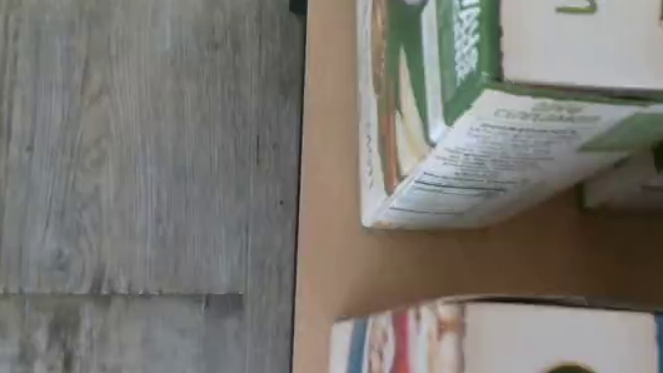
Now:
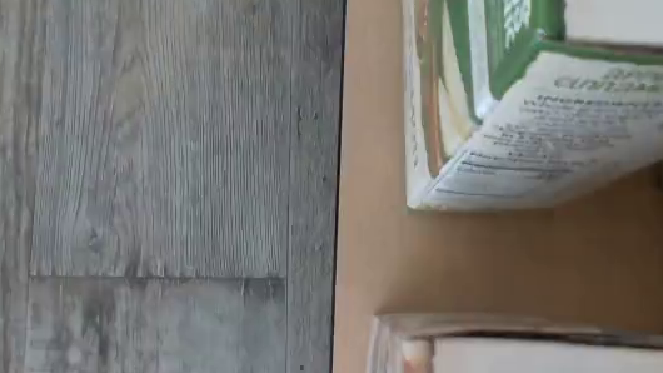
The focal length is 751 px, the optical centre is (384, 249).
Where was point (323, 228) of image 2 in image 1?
[280, 249]
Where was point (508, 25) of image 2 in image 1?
[459, 68]
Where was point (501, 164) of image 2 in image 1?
[448, 183]
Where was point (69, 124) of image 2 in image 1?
[38, 150]
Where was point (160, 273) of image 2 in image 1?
[124, 290]
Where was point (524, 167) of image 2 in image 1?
[467, 185]
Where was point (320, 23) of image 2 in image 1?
[278, 61]
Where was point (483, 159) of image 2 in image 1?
[434, 178]
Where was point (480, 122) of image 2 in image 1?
[434, 145]
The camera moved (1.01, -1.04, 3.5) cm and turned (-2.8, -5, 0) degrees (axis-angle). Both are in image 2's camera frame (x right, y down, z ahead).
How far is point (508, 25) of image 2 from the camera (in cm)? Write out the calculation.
In image 1: (459, 68)
Lens distortion: small
With the camera's turn undone = (459, 68) rotated by (2.8, 5, 0) degrees = (527, 26)
Parallax in x = 527 − 508 = 19 px
Pixels from centre = 527 − 384 = 143 px
Depth = (focal length × move right − pixels from centre × move ahead) ÷ parallax = (751 × 1.01 − 143 × 3.5) ÷ 19 = (758.51 − 500.5) ÷ 19 = 258.01 ÷ 19 = 13.6 cm
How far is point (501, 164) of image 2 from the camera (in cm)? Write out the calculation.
In image 1: (448, 183)
Lens distortion: small
With the camera's turn undone = (448, 183) rotated by (2.8, 5, 0) degrees = (515, 145)
Parallax in y = 145 − 164 = -19 px
Pixels from centre = 145 − 249 = -104 px
Depth = (focal length × move down − pixels from centre × move ahead) ÷ parallax = (751 × (-1.04) − (-104) × 3.5) ÷ (-19) = (-781.04 − (-364)) ÷ (-19) = -417.04 ÷ (-19) = 21.9 cm
